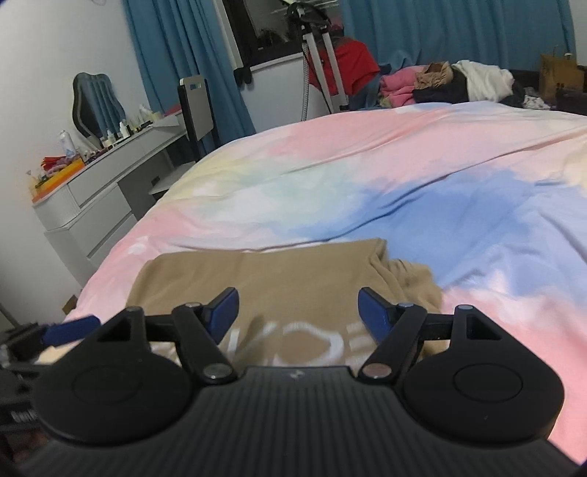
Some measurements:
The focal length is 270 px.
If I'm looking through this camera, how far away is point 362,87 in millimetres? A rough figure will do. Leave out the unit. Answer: 1219
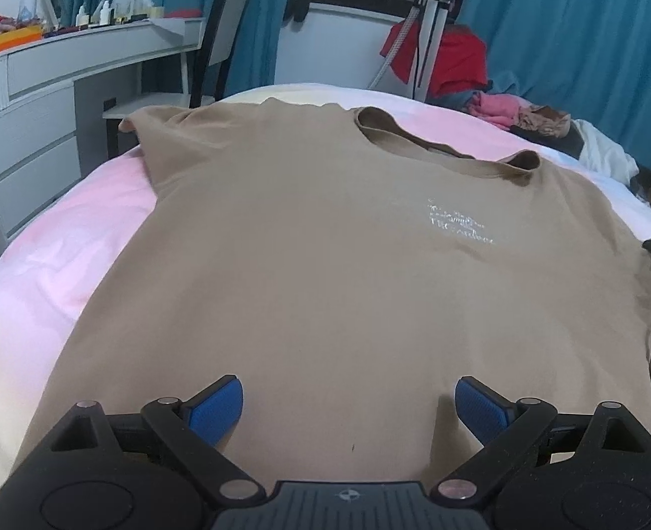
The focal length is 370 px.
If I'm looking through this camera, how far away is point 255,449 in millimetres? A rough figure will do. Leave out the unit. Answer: 137
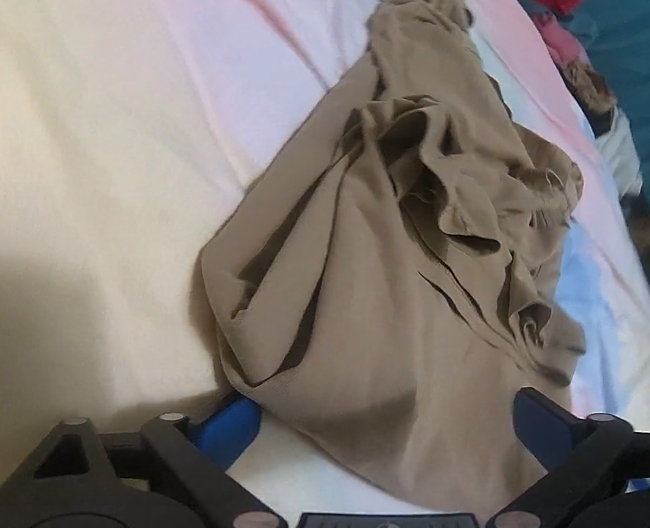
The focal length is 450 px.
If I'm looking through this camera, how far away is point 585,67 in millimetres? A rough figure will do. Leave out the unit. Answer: 1251
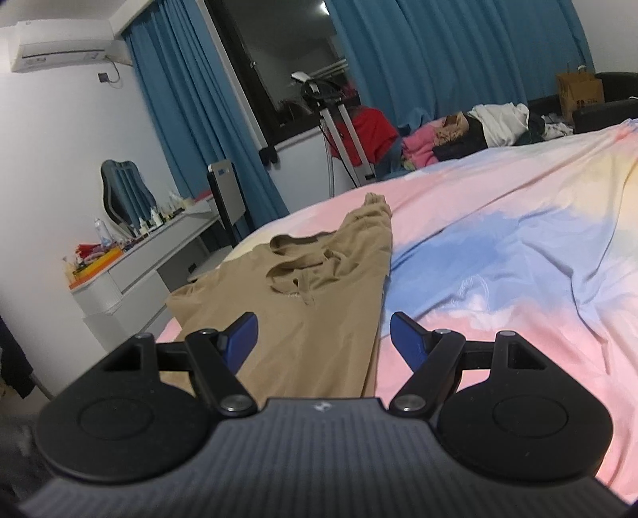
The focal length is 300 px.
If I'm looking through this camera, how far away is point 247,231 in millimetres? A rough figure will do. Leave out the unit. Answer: 1788
